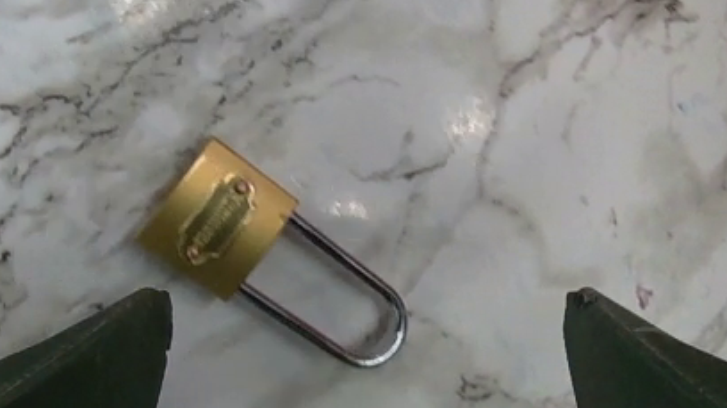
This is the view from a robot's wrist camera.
Relative to the gripper, the brass padlock seen at (220, 218) is on the left.
